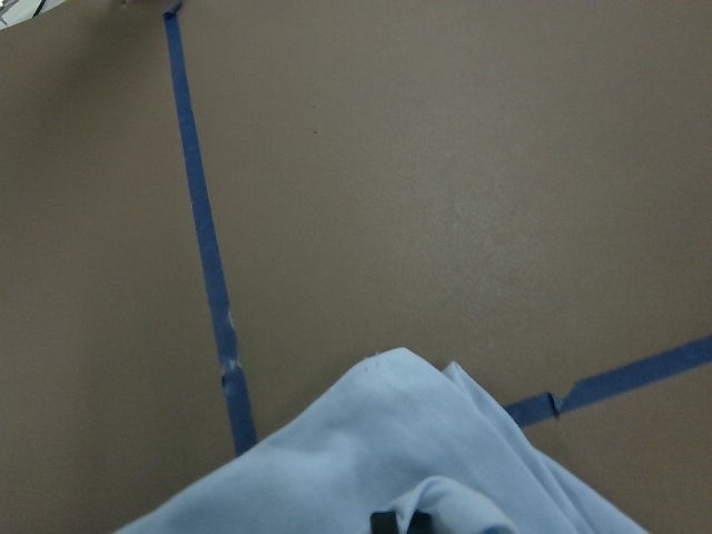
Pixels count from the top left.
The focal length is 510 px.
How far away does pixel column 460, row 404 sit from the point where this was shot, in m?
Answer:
Roughly 0.196 m.
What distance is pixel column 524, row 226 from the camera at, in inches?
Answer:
Estimated at 10.0 in.
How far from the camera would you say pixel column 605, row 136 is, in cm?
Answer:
I'd estimate 27.5 cm.
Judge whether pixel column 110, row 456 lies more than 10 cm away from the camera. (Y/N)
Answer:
Y
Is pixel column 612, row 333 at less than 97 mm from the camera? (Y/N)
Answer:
N
